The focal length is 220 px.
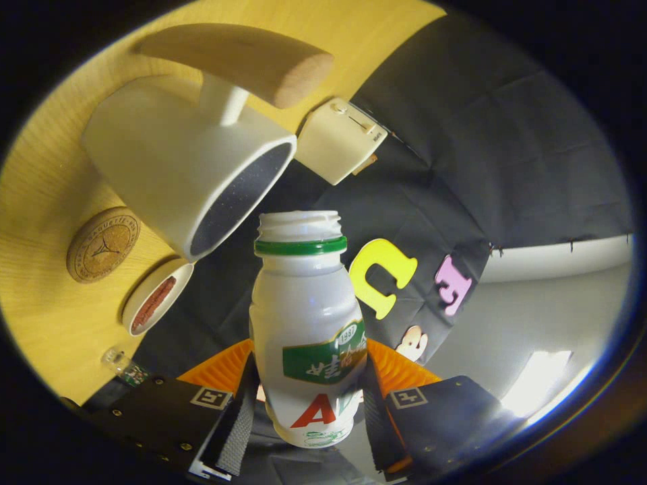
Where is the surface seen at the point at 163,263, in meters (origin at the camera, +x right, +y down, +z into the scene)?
(-0.256, 0.035, 0.287)

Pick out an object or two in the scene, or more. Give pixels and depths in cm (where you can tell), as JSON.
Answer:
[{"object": "wooden handle", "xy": [244, 60]}, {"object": "white plastic bottle", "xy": [308, 323], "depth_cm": 7.7}, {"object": "cream-coloured box", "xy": [338, 137], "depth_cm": 38.4}, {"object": "wooden table", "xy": [46, 304]}, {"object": "white cup", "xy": [180, 169]}, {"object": "round cork coaster", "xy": [102, 243]}]

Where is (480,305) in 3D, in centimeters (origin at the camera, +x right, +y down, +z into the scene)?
(81.6, 35.7, 88.3)

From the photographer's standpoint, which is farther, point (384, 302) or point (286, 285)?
point (384, 302)

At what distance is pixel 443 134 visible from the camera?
570 millimetres

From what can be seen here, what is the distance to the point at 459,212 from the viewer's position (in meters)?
0.878

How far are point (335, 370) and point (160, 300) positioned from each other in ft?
1.145

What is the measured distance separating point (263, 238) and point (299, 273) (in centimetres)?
2.2

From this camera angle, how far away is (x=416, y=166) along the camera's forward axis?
817 millimetres

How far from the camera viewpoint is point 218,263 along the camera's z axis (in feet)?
1.941

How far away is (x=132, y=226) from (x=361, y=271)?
0.663 m

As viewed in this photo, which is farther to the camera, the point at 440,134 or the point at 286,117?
the point at 440,134

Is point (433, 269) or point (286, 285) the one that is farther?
point (433, 269)

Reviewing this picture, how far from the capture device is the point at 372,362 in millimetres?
96

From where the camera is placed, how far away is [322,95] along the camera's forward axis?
1.111 feet

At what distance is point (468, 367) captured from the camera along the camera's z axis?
0.727 meters

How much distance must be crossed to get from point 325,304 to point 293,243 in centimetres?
2.9

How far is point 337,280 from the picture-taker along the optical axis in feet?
0.289
